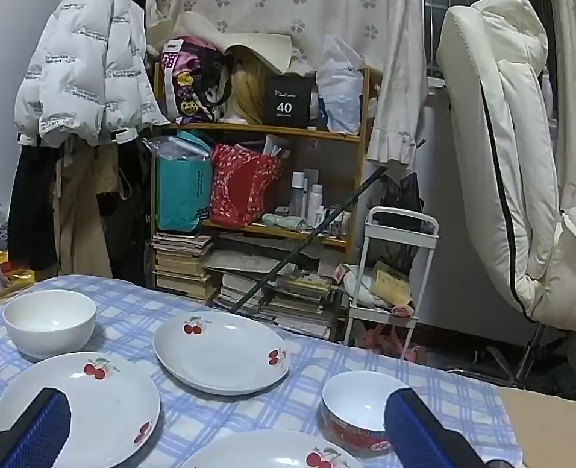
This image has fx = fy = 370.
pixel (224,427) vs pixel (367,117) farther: Pixel (367,117).
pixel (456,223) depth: 1.305m.
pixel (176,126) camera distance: 1.149m.
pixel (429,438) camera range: 0.077m.
